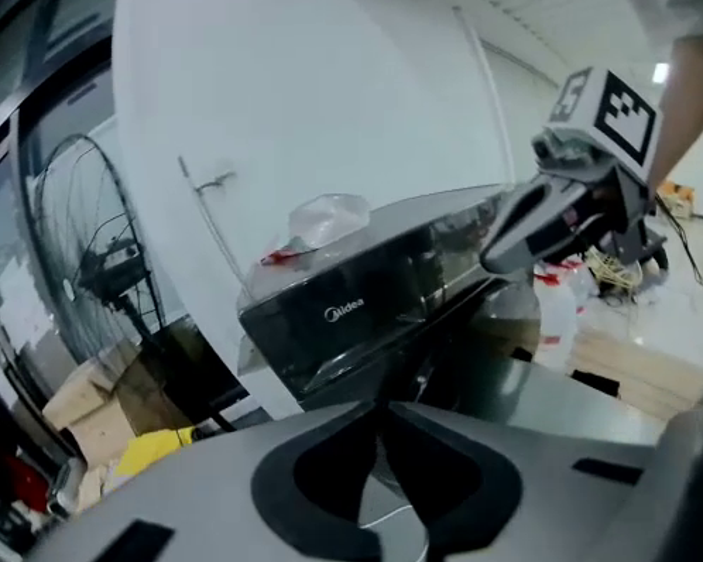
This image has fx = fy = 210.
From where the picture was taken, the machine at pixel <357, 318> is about 249 millimeters away.
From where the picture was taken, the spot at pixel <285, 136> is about 834 millimeters away.
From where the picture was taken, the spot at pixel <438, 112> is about 1074 millimeters away.
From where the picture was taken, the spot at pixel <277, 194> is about 876 millimeters away.
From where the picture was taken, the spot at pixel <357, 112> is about 917 millimeters away.
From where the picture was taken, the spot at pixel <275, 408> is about 984 millimeters away.
